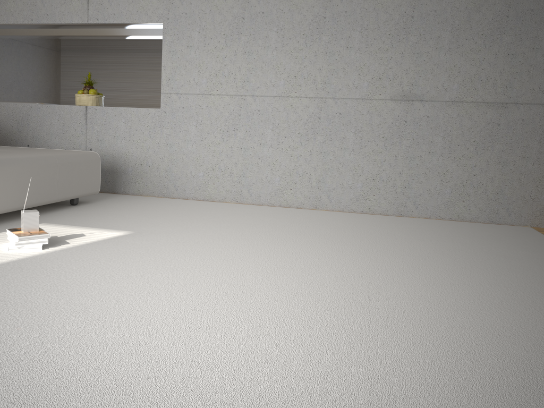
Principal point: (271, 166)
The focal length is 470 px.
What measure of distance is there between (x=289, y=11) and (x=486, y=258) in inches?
123

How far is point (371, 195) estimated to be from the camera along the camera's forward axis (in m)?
4.88

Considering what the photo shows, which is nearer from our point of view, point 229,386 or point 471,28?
point 229,386

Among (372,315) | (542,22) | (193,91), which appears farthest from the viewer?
(193,91)

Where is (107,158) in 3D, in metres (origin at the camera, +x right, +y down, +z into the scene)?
(-1.93, -0.10, 5.51)

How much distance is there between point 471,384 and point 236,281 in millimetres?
1281

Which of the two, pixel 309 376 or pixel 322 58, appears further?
pixel 322 58

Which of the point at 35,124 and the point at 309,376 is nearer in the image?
the point at 309,376

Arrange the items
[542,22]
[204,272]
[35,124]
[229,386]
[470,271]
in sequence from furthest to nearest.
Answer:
[35,124] > [542,22] > [470,271] > [204,272] > [229,386]

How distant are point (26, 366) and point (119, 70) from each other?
357 inches

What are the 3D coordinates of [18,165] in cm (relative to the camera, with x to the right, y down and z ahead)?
(-201, -1, 372)

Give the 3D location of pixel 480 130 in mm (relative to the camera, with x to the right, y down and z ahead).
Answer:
(2048, -354, 4612)

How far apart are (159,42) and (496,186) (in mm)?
7296

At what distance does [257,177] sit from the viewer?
5129 millimetres

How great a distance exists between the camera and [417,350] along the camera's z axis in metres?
1.80

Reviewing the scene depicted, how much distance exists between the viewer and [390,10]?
15.5ft

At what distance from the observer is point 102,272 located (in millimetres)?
2562

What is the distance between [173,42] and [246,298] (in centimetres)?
373

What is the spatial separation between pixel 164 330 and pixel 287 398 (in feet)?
2.12

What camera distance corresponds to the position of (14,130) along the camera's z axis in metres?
5.76

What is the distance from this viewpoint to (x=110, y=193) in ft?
18.1

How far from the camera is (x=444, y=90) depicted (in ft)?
15.3

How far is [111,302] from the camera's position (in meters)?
2.14
